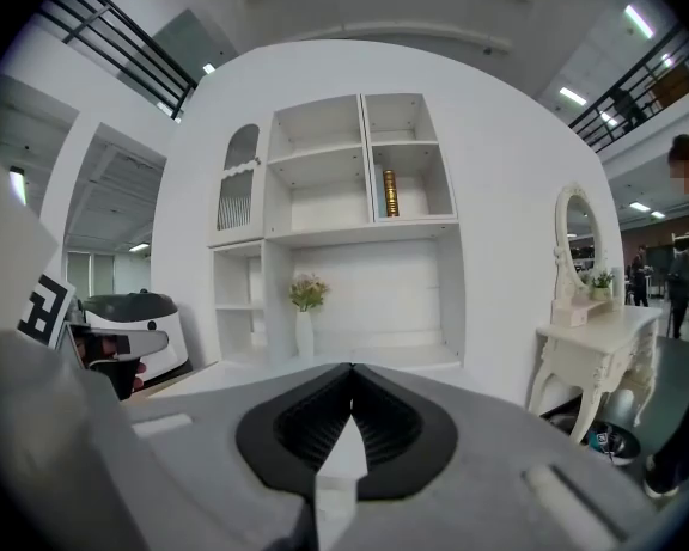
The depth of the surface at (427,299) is 758 millimeters.
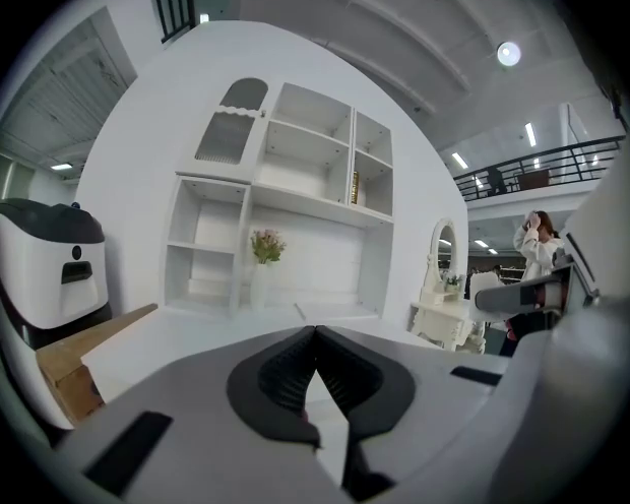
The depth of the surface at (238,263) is 507 millimeters.
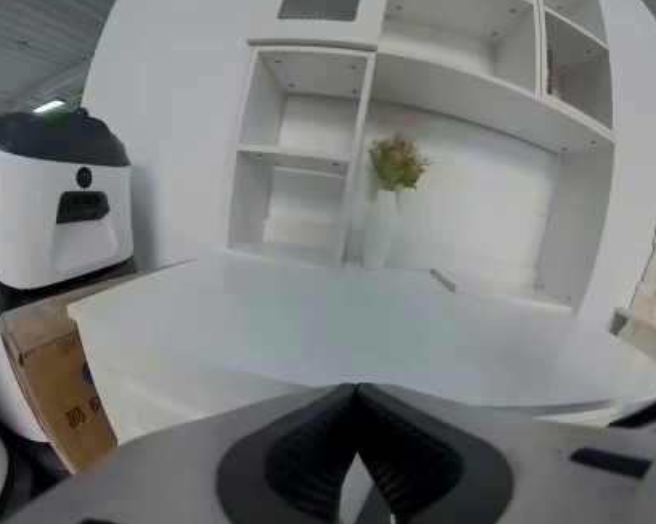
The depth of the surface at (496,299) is 515 millimeters.
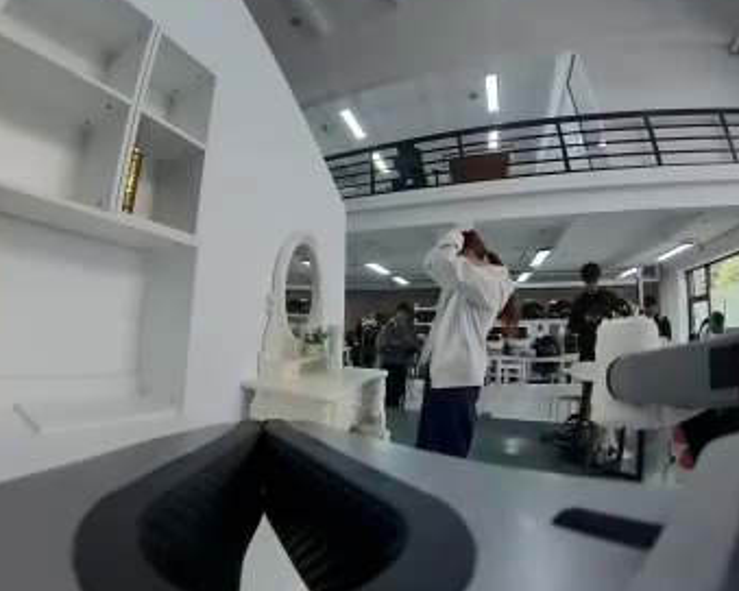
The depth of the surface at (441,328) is 1646 millimeters.
